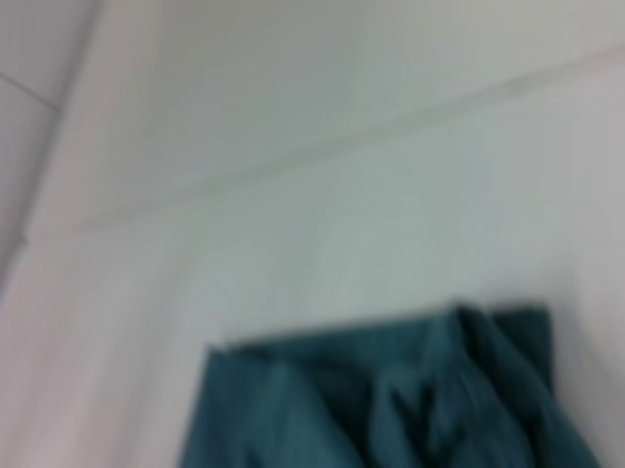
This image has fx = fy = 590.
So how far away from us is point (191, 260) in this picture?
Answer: 542 millimeters
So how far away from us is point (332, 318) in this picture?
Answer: 400 millimeters
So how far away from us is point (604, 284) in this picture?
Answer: 294 millimeters
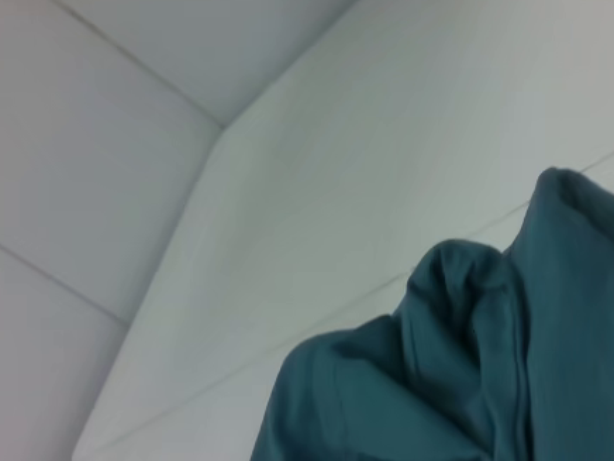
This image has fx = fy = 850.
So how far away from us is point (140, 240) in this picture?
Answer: 1177 millimeters
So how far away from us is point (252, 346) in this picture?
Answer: 717 millimeters
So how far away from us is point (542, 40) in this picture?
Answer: 607 millimeters
